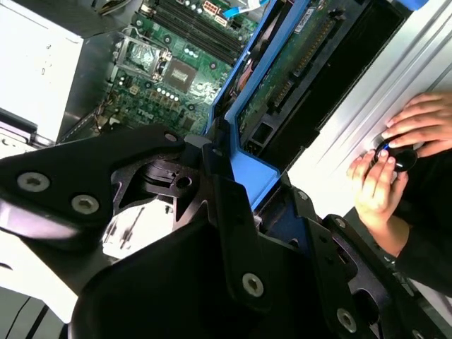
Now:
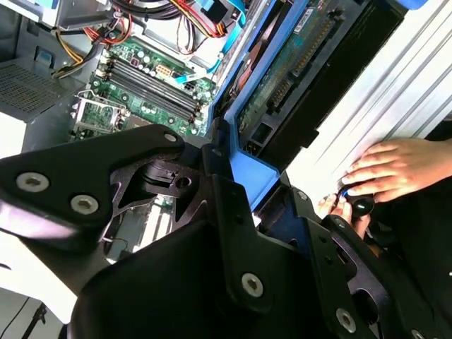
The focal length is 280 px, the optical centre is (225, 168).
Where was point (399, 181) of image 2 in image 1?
[445, 131]
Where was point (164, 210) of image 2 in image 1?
hidden
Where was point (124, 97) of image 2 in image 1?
[167, 39]
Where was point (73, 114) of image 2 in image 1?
[115, 53]
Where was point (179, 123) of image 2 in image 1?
[221, 68]
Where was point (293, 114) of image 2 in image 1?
moved
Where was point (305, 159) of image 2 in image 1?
[344, 112]
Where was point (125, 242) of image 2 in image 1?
hidden
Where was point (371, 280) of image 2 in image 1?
on the gripper
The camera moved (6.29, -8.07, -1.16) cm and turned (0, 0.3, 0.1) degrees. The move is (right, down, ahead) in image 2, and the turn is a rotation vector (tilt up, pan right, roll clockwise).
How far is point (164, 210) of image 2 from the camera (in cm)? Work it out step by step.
Same point in image 1: hidden, so can't triangulate
Estimated depth ≈ 51.3 cm
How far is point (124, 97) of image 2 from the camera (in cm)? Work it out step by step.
Same point in image 1: (167, 39)
Lens distortion: small
Corrected for the turn = (167, 39) rotated by (0, -0.3, -0.1) degrees = (165, 39)
Shift in y = 39 - 97 = -58 px
Pixels from centre = 39 - 168 = -129 px
Depth = (focal length × move down - pixels from centre × move ahead) / shift = (280 × (-8.07) - (-129) × (-1.16)) / (-58) = (-2259.6 - 149.64) / (-58) = -2409.24 / (-58) = 41.5 cm
